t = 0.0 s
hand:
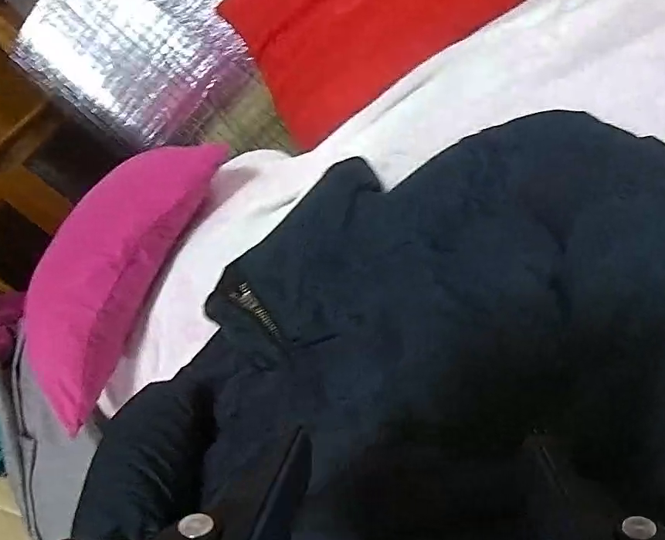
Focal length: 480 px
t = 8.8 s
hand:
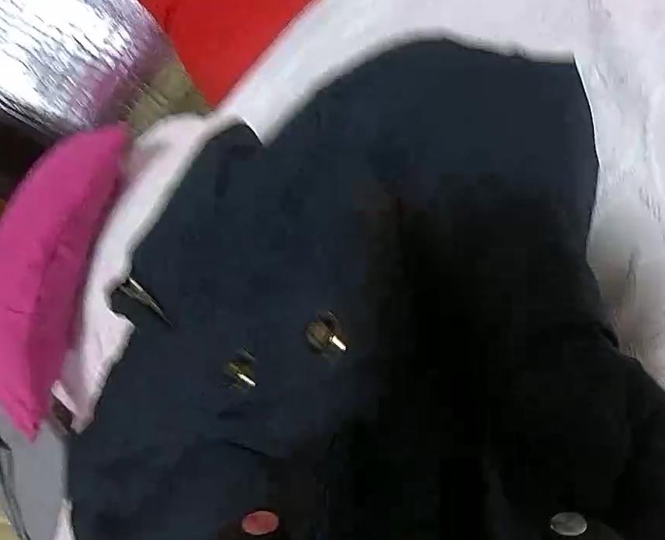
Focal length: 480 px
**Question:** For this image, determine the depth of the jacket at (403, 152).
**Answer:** 16.4 centimetres.

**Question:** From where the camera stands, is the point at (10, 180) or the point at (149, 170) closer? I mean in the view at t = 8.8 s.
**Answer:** The point at (149, 170).

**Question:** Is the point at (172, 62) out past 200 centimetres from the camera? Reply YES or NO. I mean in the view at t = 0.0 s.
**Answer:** NO.

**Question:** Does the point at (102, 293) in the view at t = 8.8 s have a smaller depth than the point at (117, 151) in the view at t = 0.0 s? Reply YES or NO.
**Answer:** YES.

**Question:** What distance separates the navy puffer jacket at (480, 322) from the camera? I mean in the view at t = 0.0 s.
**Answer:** 19.8 centimetres.

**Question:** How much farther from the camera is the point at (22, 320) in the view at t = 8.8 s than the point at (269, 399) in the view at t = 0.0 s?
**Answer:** 17.3 centimetres.

